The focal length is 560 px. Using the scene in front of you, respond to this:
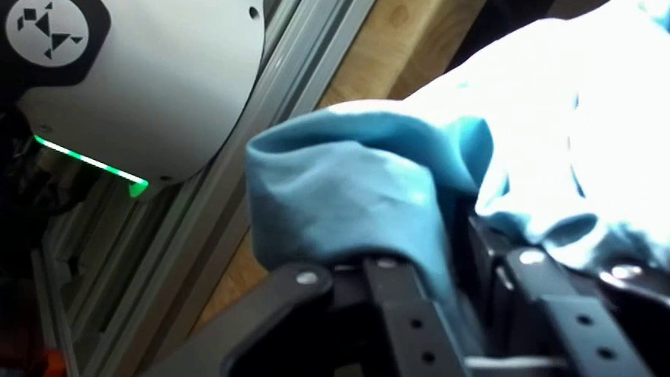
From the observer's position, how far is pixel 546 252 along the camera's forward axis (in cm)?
13.3

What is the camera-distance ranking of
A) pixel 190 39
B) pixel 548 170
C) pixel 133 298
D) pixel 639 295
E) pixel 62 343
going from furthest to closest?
pixel 62 343, pixel 133 298, pixel 190 39, pixel 548 170, pixel 639 295

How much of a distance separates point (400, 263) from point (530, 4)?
0.239m

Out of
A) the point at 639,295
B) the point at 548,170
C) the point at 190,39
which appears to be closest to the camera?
the point at 639,295

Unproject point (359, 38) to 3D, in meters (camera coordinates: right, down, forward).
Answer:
(0.015, -0.093, 0.342)

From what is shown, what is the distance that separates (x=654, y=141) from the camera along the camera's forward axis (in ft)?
0.401

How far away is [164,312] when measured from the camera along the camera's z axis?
1.182 ft

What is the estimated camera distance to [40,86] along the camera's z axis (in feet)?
0.974

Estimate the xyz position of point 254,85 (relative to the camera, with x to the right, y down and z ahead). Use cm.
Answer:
(-4.9, -6.4, 34.3)

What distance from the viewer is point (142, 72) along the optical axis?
31.1 centimetres

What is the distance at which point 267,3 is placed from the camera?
0.358 meters

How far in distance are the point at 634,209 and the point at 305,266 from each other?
7.2cm

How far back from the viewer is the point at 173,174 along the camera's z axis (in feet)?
1.181

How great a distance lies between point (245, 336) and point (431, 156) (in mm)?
70

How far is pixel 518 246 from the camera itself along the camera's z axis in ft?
0.469

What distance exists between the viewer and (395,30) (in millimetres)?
324

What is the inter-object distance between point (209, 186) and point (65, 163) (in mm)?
181

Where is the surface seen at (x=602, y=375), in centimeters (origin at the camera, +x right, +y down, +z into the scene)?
(3.9, 2.7, 8.3)

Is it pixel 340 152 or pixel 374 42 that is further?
pixel 374 42

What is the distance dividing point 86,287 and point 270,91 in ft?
0.793

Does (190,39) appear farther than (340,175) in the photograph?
Yes

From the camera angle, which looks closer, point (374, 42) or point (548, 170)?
point (548, 170)

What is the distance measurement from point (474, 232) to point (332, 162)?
44mm
